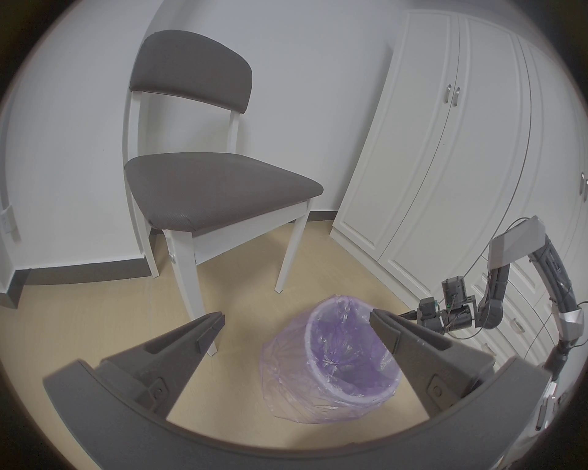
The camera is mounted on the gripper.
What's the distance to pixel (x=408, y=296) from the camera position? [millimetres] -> approx. 698 mm
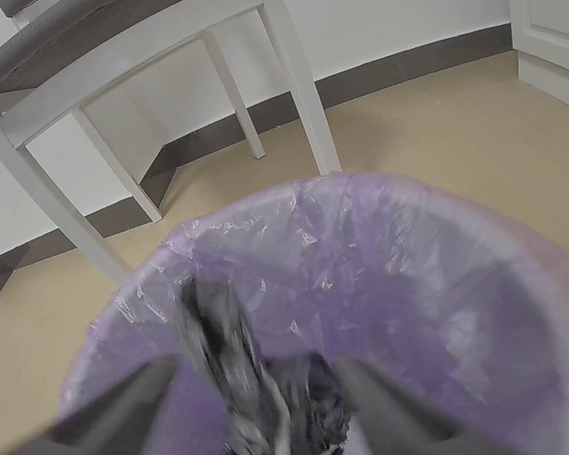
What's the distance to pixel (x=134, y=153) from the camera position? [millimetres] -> approx. 687 mm
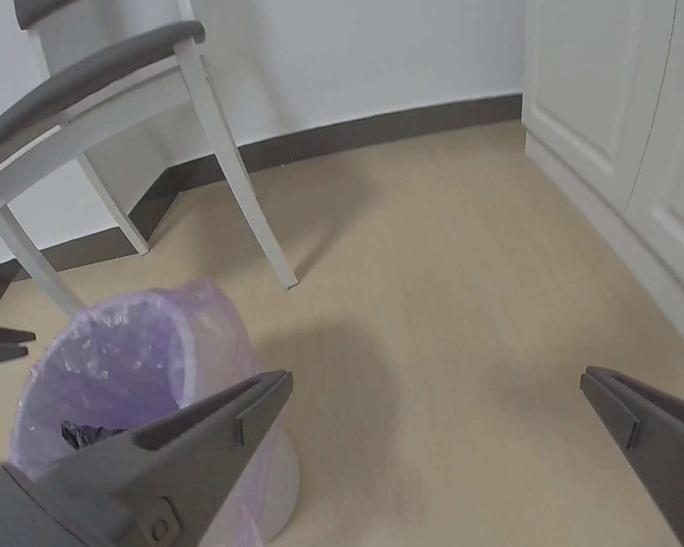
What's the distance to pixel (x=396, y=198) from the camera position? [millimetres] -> approx. 675 mm
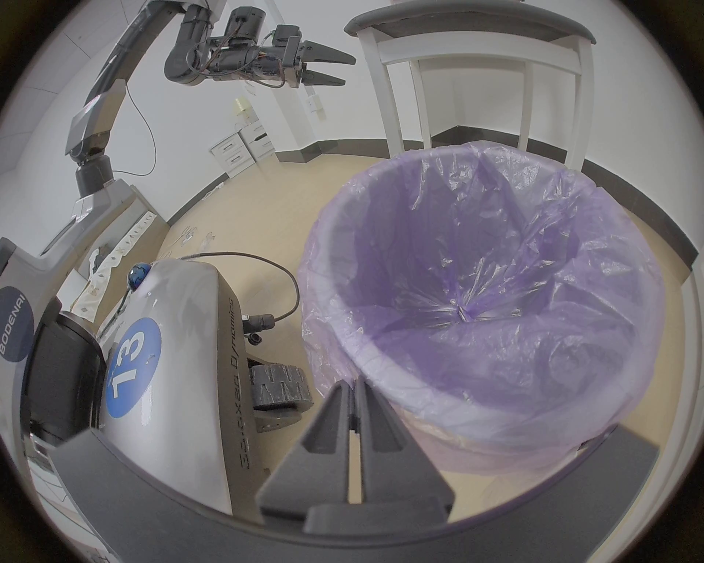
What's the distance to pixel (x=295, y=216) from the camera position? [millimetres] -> approx. 663 mm
